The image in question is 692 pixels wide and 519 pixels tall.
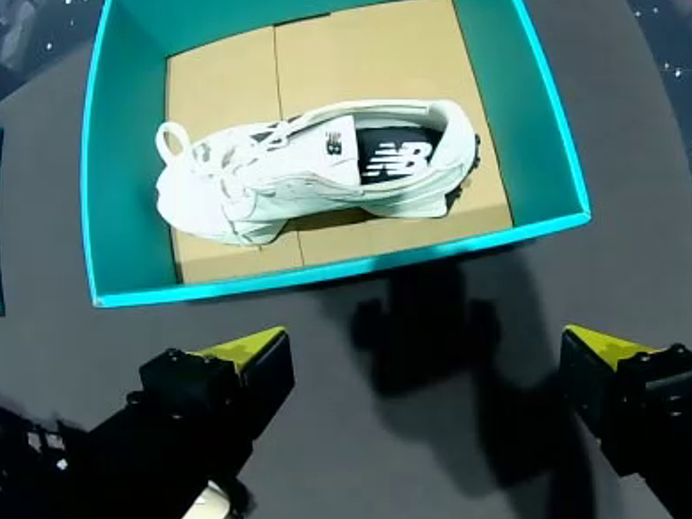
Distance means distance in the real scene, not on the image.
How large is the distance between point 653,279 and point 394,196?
13.08 inches

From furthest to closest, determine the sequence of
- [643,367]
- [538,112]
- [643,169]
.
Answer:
[643,169] > [538,112] > [643,367]

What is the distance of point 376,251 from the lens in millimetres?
358

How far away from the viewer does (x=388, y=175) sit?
31.1cm

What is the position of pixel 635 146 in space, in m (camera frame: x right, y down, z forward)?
(0.339, -0.125, 0.334)

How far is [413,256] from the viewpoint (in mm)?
221

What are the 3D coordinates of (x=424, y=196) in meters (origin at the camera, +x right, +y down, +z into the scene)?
(0.060, -0.049, 0.283)

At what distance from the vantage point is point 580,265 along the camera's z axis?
342 mm

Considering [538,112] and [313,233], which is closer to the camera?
[538,112]

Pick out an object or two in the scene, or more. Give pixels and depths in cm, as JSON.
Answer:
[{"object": "white sneaker", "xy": [321, 171], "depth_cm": 26.3}]

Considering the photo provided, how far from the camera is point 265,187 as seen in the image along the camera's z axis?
264 millimetres

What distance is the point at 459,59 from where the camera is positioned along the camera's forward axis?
348 mm

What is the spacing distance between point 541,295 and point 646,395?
31.6 cm

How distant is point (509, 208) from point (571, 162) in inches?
5.34

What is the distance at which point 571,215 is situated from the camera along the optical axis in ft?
0.68

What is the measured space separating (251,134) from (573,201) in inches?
10.00

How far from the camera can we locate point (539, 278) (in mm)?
346

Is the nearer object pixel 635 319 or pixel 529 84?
pixel 529 84
